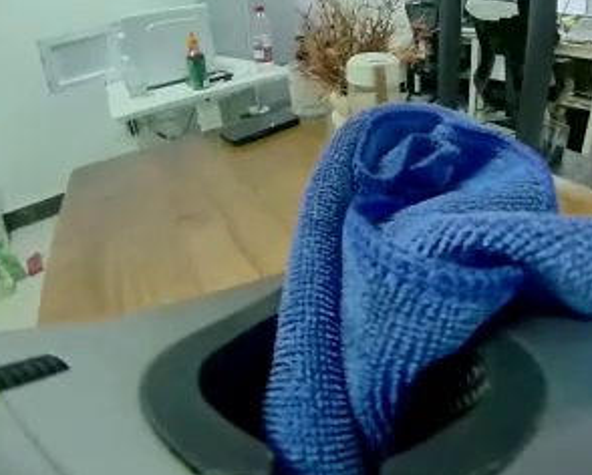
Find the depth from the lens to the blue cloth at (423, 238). Roughly 70 millimeters
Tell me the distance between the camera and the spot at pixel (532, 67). Roughly 370 millimeters
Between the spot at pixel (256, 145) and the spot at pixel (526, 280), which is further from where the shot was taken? The spot at pixel (256, 145)
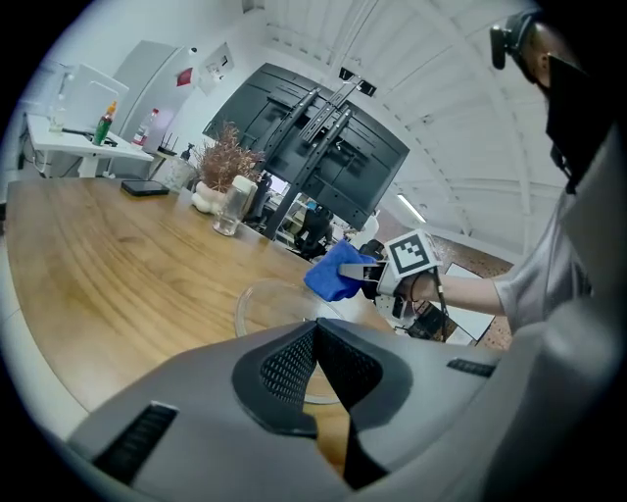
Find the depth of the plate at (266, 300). Roughly 245 millimeters
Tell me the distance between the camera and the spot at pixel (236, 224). Roughly 381 millimeters
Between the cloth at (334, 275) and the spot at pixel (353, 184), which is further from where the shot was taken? The spot at pixel (353, 184)
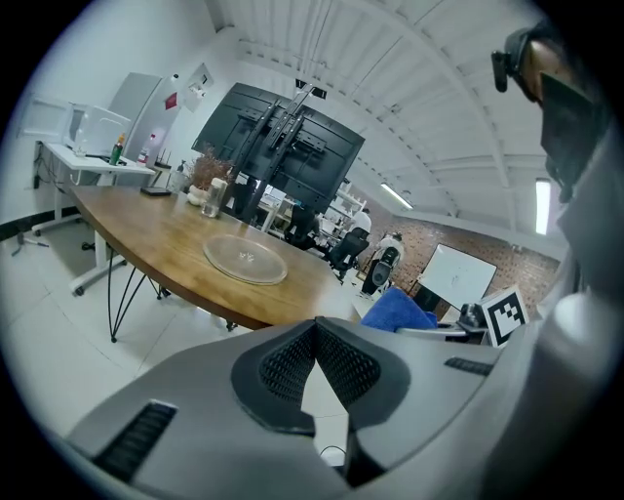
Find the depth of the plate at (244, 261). Roughly 380 millimeters
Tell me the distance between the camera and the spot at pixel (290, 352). Roughly 75 millimeters
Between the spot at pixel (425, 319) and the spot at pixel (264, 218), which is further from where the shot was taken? The spot at pixel (264, 218)
